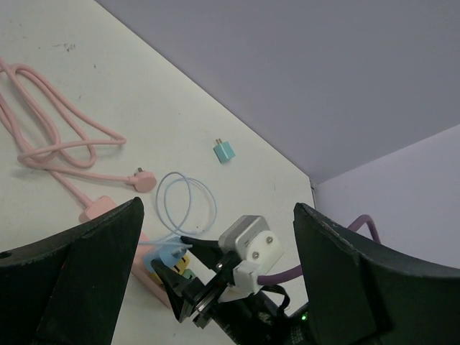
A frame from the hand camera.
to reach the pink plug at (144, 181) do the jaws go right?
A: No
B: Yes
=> A
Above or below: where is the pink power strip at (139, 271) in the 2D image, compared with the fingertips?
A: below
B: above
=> A
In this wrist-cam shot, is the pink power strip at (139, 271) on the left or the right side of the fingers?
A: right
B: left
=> B
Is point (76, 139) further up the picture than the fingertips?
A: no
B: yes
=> B
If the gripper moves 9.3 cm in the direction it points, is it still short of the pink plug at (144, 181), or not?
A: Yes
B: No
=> A
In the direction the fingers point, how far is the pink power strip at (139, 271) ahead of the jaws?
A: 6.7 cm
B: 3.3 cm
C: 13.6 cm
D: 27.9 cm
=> A
